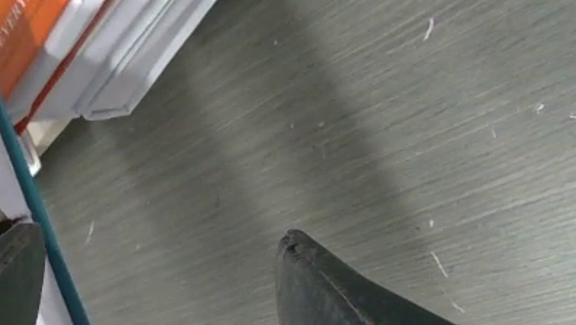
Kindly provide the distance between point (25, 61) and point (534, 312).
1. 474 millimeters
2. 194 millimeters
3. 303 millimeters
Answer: 3
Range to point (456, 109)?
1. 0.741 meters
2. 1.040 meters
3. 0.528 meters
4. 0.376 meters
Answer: 4
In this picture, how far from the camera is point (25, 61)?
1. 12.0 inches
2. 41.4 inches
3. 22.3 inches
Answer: 1
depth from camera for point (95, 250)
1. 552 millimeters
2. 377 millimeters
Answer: 1
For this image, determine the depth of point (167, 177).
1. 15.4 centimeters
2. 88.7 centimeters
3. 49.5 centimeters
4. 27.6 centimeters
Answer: 3
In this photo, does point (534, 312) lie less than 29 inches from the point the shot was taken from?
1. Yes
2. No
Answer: 1
